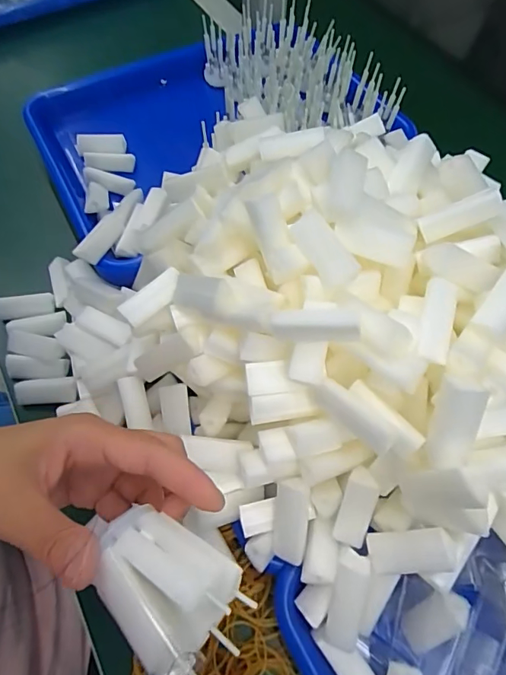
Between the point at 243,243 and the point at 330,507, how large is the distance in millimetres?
166

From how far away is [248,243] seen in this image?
27.8 cm

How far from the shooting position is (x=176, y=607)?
194mm

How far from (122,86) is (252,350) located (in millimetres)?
384

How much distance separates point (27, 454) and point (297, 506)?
0.158 metres

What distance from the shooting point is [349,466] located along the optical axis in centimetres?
27.6

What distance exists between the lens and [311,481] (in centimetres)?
26.9

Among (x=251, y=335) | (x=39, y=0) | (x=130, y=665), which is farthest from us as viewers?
(x=39, y=0)

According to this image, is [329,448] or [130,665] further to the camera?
[130,665]

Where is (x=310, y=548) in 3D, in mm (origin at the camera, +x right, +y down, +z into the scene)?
(34, 121, 284)

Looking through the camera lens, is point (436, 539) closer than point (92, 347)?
Yes

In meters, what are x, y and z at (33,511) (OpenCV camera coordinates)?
(-0.098, 0.076, 0.213)

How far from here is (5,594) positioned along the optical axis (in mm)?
329

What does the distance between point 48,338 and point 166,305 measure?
0.430ft

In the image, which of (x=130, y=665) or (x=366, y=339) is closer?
(x=366, y=339)

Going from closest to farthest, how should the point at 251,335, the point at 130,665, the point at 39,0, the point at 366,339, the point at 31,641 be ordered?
the point at 366,339, the point at 251,335, the point at 130,665, the point at 31,641, the point at 39,0

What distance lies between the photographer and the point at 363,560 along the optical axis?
0.277 metres

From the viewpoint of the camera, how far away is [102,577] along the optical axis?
0.203 meters

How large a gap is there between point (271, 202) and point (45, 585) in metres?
0.354

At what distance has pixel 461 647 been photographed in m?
0.293

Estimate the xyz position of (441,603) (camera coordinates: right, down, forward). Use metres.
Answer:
(0.107, 0.148, 0.278)

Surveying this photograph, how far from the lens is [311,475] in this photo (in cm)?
26.9

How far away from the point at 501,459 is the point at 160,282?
21.5 cm
